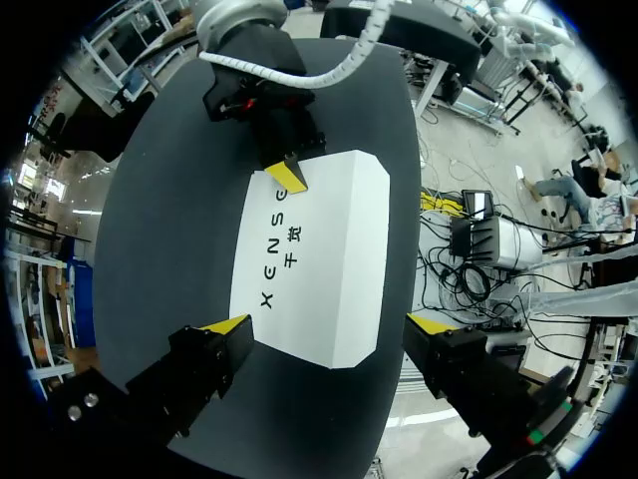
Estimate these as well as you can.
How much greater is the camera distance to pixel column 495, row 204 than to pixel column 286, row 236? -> 34.7 inches
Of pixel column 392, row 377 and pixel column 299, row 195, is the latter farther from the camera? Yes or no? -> no
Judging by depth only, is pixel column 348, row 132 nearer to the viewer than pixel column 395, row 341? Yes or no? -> no
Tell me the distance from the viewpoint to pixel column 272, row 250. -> 7.9 inches
